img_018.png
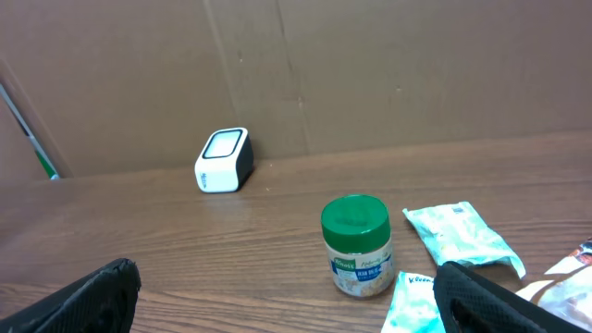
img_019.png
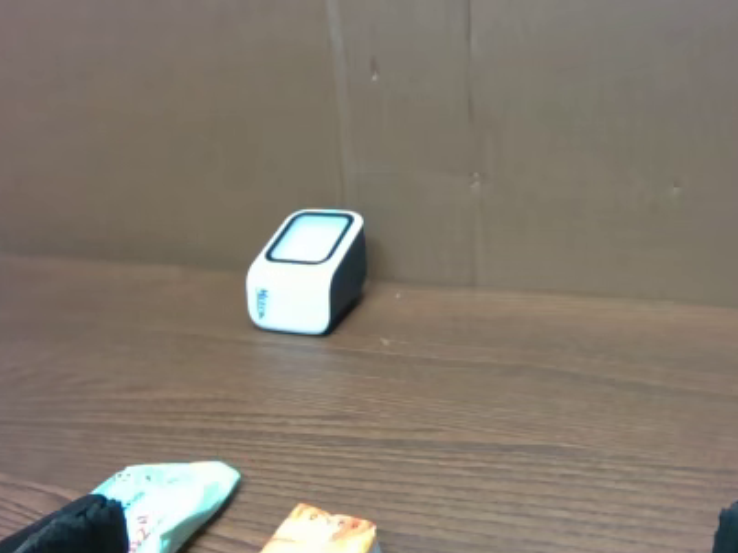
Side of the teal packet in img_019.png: left.
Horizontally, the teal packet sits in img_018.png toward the right.
